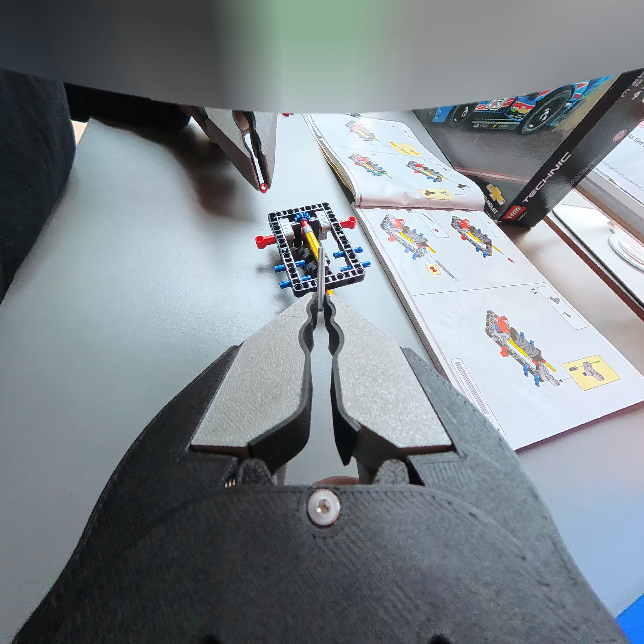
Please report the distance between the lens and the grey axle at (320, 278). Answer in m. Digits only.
0.155

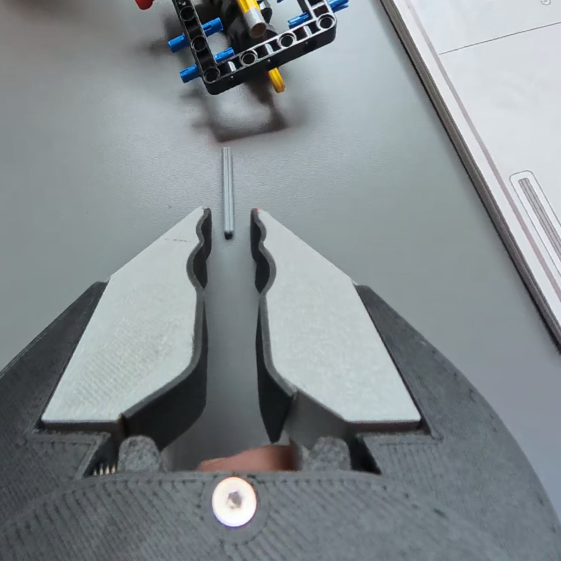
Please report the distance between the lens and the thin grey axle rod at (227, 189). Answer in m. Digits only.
0.154

